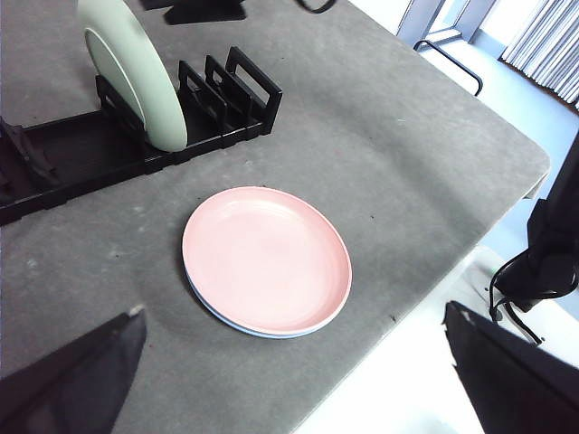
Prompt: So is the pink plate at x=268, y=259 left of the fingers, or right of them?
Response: Looks like left.

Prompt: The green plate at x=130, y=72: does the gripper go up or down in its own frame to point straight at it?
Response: You'd move up.

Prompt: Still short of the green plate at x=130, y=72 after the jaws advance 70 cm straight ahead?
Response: No.

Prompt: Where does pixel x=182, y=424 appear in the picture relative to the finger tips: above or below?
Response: In the picture, pixel x=182, y=424 is below the finger tips.

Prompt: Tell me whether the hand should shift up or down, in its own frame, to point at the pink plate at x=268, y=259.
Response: Move the gripper down.

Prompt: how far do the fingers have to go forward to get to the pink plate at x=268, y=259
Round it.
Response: About 34 cm along the axis.

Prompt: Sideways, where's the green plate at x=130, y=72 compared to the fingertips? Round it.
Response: Estimate: 17 cm left.

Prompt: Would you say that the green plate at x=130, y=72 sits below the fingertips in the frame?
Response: No.

